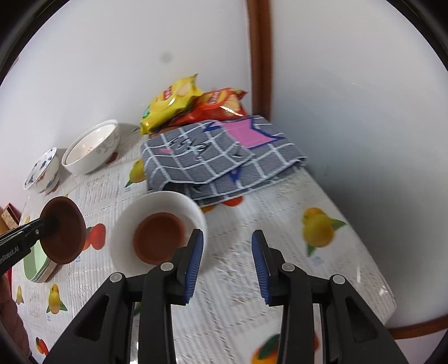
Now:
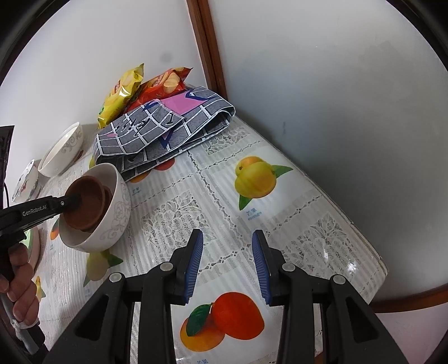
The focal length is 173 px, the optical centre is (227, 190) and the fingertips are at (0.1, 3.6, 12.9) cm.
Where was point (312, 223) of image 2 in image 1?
[356, 270]
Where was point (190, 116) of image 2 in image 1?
[260, 153]
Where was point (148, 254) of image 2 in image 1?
[223, 292]
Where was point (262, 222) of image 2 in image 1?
[324, 269]
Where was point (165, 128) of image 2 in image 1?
[234, 161]
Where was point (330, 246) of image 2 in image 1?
[365, 288]
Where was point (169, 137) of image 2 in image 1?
[238, 172]
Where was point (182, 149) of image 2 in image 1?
[252, 188]
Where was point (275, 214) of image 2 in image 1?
[333, 263]
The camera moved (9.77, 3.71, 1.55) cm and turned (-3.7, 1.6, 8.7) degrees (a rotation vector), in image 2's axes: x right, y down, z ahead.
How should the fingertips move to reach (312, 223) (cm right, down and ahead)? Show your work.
Match in image 1: (356, 270)
Lens distortion: too large to triangulate
Depth by eye ≈ 16.8 cm
Right of the camera ≈ 9.1 cm
Down from the camera ≈ 3.4 cm
Offset = (right, down, depth) - fingertips = (9.1, 3.4, 16.8) - (0.1, 3.6, 12.9) = (9.0, -0.2, 3.9) cm
Between the fingers? no
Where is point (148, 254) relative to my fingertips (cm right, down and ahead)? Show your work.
Match in image 1: (223, 292)
Lens distortion: too large to triangulate
Depth by eye ≈ 17.3 cm
Right of the camera ≈ -9.0 cm
Down from the camera ≈ 7.2 cm
Offset = (right, down, depth) - fingertips = (-9.0, 7.2, 17.3) - (0.1, 3.6, 12.9) = (-9.1, 3.6, 4.4) cm
Between the fingers? no
